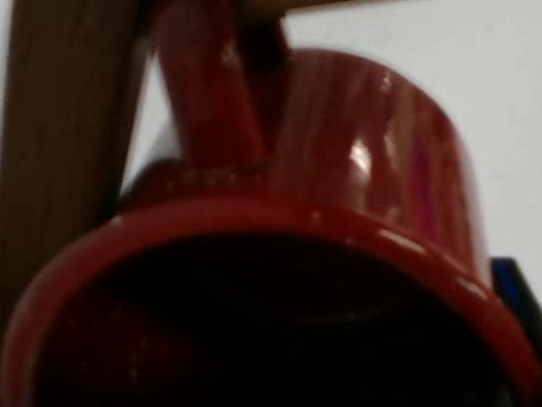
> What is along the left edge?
It is an upright brown wooden post.
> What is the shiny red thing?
A red mug
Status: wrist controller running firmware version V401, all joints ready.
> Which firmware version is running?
V401
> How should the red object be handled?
Gently, to avoid chipping it
> Estimate the camera's range to point (180, 42). (in centimetres) Round it. Just the number.
15
> Taking point (438, 275) as the closer one, how much farther is the upright wooden post seen at (79, 59)? (in centimetres) Round it. Just the number.
4
> Range to point (21, 54)? (in centimetres) Round it. Just the number.
16
> What's the depth to point (466, 130)? (in centimetres) Round it. Just the number.
43
